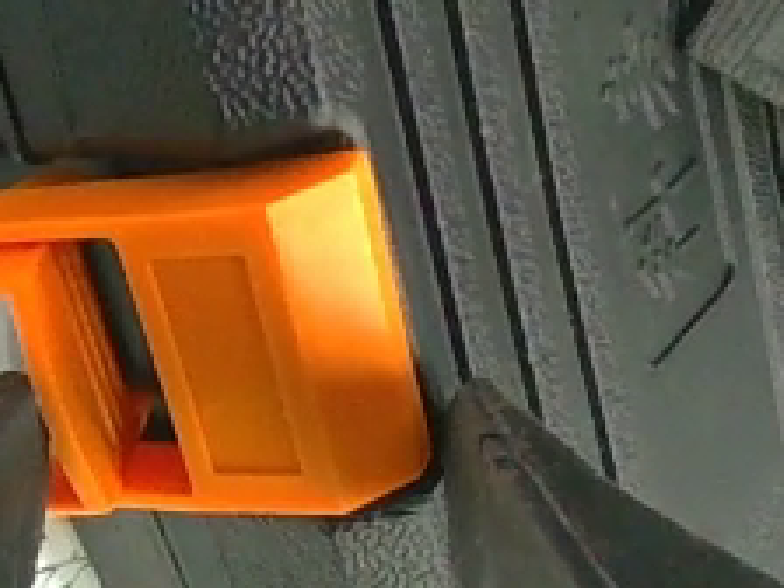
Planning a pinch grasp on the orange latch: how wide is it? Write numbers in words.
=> Four centimetres.
